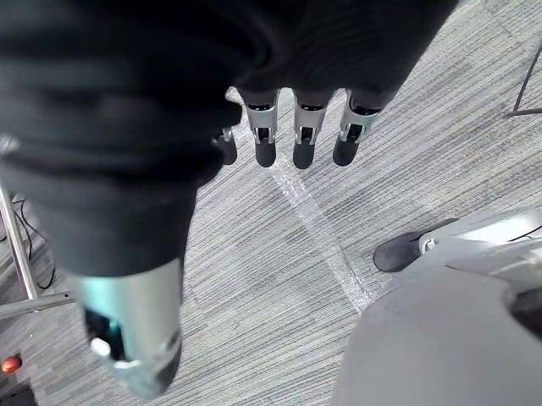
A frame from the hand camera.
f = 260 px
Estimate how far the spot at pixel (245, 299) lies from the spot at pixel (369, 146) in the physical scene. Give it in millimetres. approximately 456 millimeters
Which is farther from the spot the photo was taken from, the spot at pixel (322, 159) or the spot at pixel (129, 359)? the spot at pixel (322, 159)
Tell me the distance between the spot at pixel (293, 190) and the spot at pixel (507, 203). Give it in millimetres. approximately 394 millimeters
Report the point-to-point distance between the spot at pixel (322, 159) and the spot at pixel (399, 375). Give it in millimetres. approximately 498 millimeters
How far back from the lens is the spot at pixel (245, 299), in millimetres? approximately 640 millimeters
